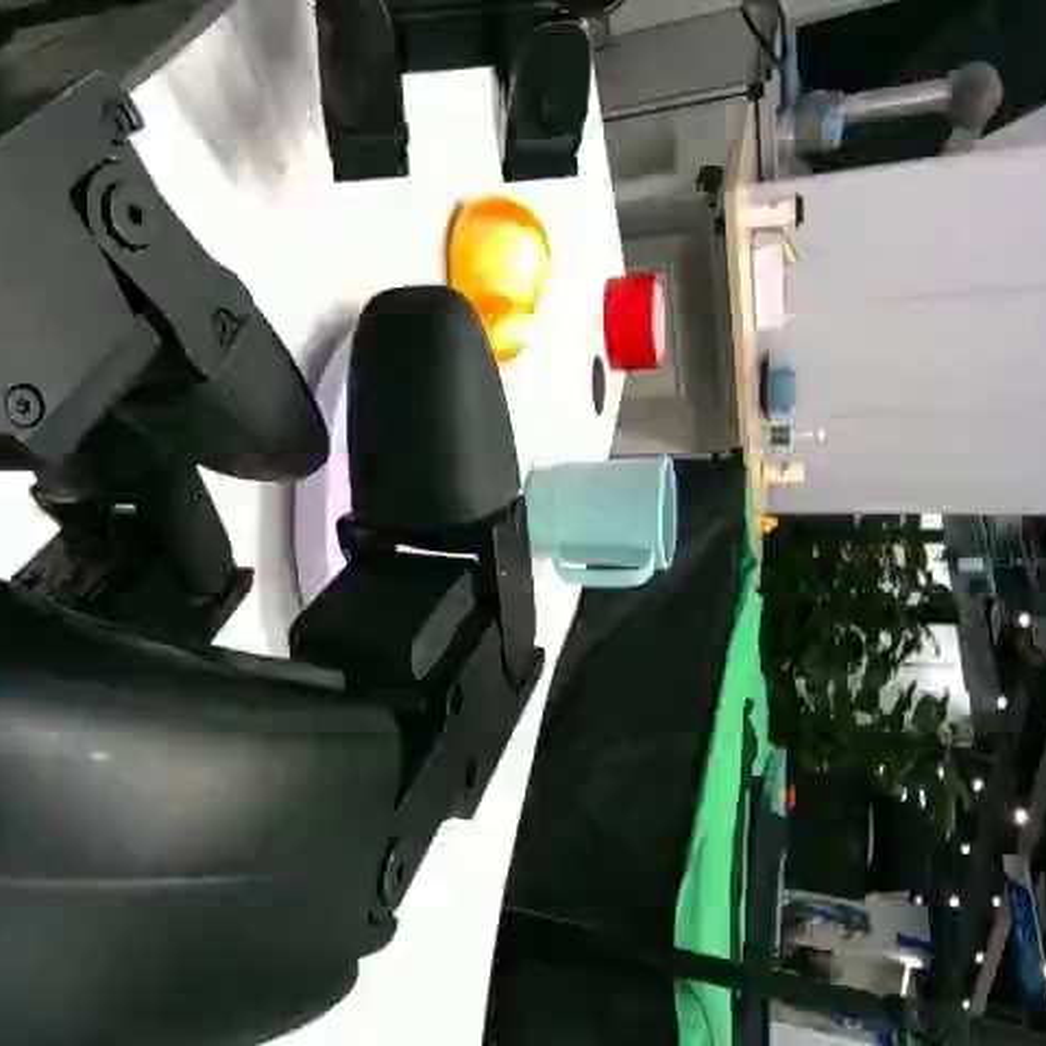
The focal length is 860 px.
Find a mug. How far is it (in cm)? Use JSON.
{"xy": [602, 517], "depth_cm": 57.5}
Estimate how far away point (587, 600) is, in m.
1.125
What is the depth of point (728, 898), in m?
0.971
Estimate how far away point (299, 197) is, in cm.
32.8
